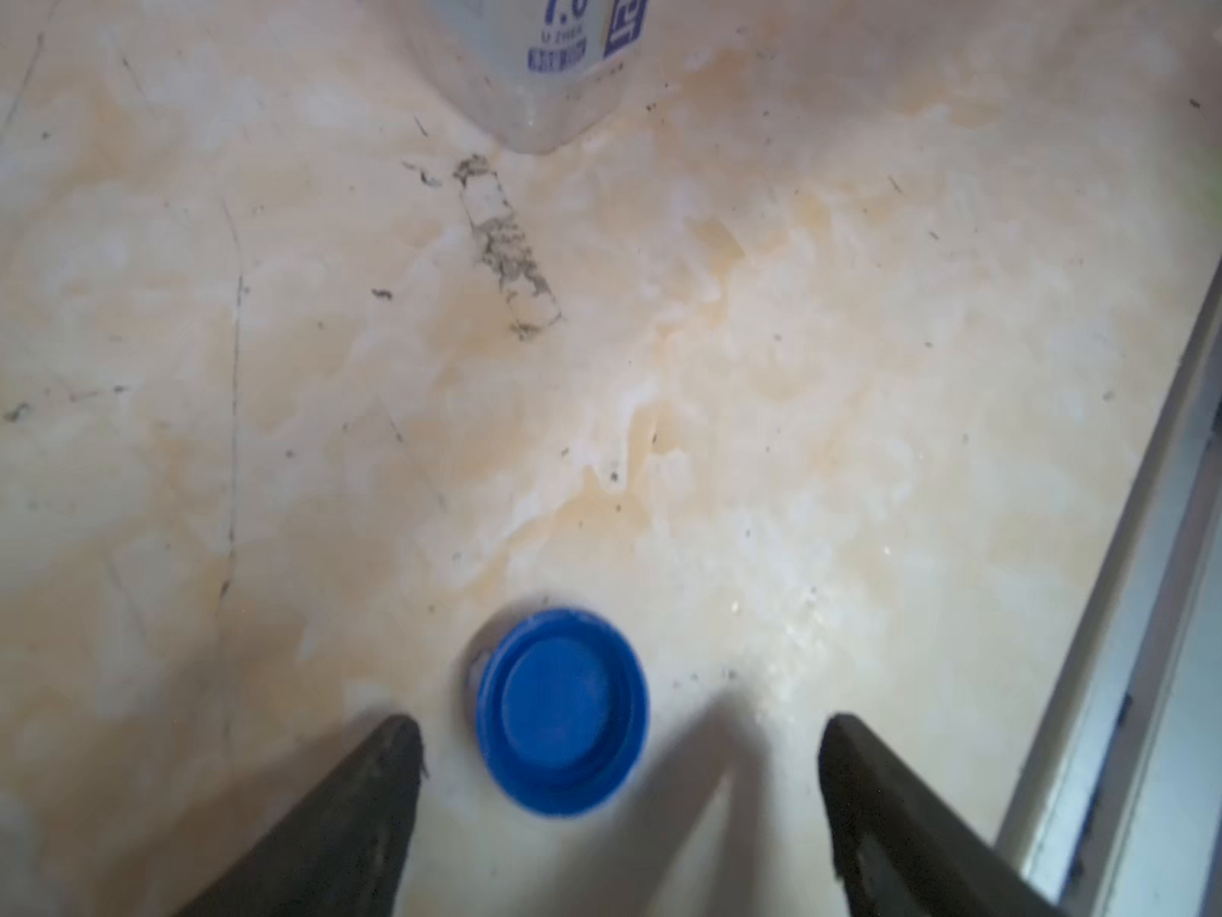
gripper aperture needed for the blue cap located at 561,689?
That'd be about 3.3cm.
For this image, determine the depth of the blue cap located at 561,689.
10.3cm, roughly.
